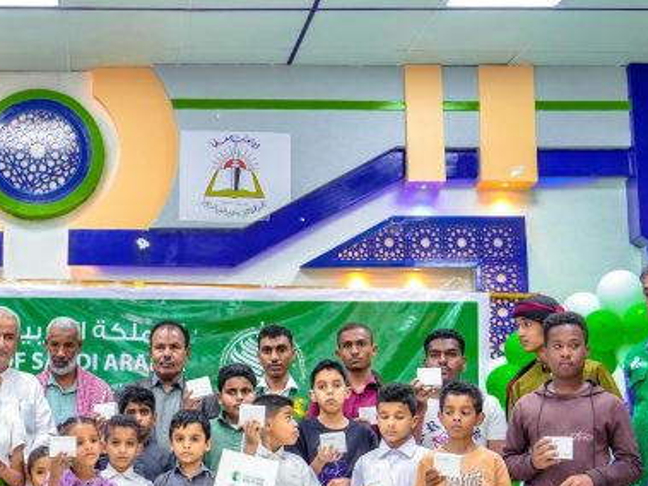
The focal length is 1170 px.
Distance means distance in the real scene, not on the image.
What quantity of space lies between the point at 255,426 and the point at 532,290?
4.39 metres

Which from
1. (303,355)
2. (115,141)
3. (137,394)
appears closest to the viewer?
(137,394)

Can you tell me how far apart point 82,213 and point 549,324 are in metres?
4.24

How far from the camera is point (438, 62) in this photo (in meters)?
8.29

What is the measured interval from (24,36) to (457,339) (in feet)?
11.8

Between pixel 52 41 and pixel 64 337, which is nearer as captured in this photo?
pixel 64 337

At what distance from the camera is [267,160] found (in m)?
8.02

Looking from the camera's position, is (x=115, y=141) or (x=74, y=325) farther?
(x=115, y=141)

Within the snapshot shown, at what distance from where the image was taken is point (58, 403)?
5.08 metres

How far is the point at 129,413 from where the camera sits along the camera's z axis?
4405 millimetres

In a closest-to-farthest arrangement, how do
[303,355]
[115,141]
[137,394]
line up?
1. [137,394]
2. [303,355]
3. [115,141]

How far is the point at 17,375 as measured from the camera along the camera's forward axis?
4640mm

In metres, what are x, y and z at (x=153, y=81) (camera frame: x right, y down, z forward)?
(-1.17, -1.10, 8.00)

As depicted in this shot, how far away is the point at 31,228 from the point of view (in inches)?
304

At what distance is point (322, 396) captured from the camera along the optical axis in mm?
4467

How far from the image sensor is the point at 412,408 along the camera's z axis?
4401 mm

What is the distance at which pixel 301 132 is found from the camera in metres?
8.13

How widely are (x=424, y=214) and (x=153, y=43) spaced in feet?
7.20

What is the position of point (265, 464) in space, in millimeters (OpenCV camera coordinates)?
(-200, 769, 4057)

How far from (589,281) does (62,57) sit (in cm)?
387

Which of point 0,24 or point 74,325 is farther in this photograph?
point 0,24

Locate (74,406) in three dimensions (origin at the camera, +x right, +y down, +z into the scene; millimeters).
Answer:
(-1106, 726, 5101)

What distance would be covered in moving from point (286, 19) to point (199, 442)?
12.5 feet
